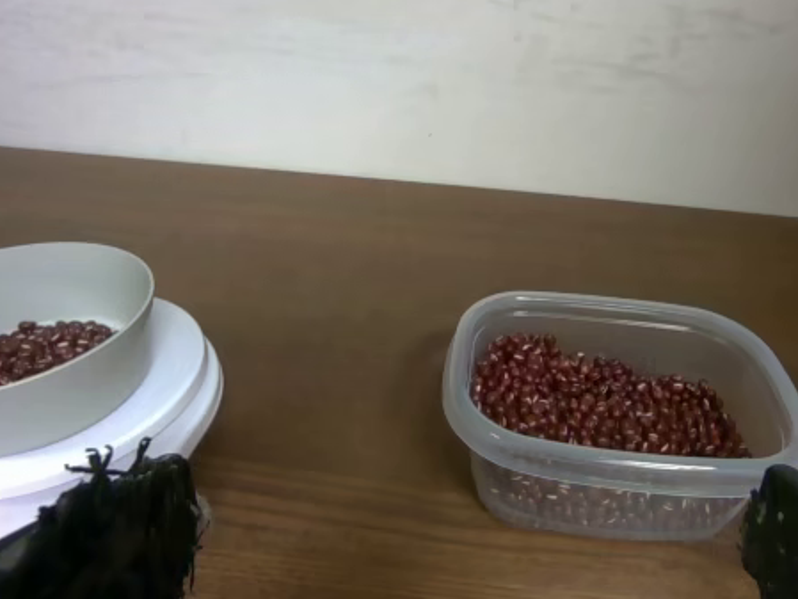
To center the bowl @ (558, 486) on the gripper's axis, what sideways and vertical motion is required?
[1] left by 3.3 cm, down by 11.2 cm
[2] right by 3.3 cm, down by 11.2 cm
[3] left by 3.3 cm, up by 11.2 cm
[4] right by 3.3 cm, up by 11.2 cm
2
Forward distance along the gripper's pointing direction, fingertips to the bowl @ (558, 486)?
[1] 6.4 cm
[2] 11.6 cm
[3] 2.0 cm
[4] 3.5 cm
2
